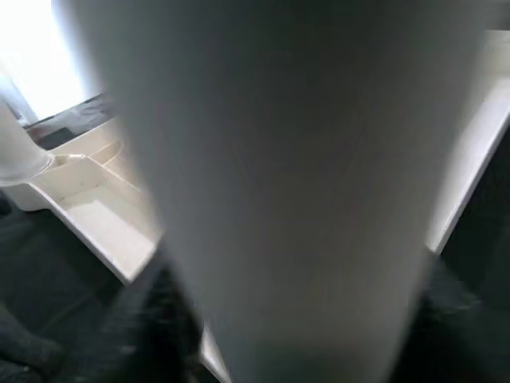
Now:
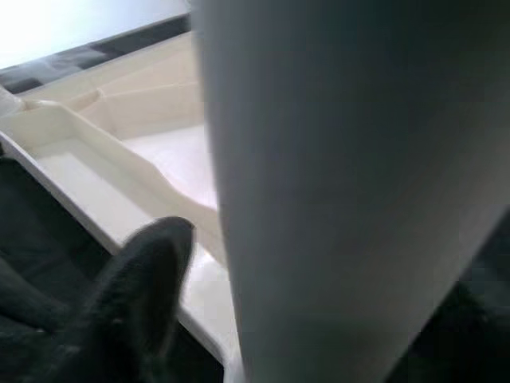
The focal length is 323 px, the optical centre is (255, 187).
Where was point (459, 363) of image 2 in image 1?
out of view
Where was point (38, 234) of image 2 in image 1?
[67, 279]
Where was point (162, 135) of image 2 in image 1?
hidden
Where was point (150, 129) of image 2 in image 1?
hidden
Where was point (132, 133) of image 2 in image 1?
hidden
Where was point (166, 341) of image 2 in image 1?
on the gripper
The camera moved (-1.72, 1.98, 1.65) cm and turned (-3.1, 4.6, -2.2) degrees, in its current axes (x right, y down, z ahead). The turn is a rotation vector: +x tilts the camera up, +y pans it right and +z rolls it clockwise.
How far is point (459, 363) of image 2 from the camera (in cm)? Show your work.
Same point in image 1: out of view, so can't triangulate
Estimated depth ≈ 6.2 cm
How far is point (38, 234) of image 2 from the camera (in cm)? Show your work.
Same point in image 1: (67, 279)
Lens distortion: small
Corrected for the turn = (67, 279) rotated by (3.1, -4.6, 2.2) degrees = (30, 257)
Disparity in y = 257 - 234 = 23 px
Pixels from centre = 257 - 187 = 70 px
Depth = (focal length × move down - pixels from centre × move ahead) / disparity = (323 × 1.98 - 70 × 1.65) / 23 = (639.54 - 115.5) / 23 = 524.04 / 23 = 22.8 cm
